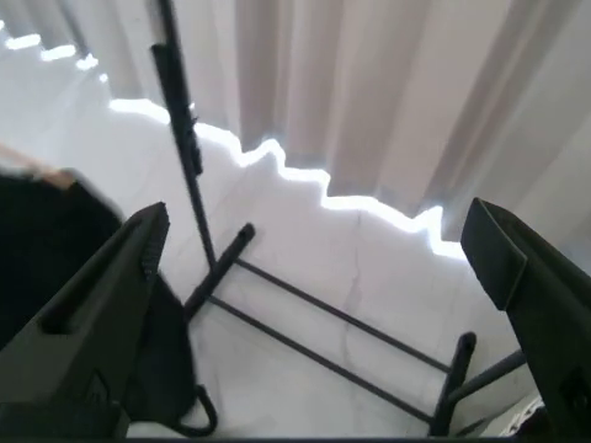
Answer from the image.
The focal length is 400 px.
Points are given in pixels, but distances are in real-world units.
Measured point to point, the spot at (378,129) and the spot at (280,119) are 0.37 meters apart.
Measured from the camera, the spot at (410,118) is 0.97 meters away.
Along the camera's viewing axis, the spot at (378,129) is 1.04 meters out.
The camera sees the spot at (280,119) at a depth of 1.29 meters.
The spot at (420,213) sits 1.18 meters from the camera.
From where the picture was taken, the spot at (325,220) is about 1.28 meters away.
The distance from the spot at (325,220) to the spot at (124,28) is 0.89 meters.
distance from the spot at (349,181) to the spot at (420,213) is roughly 0.23 meters
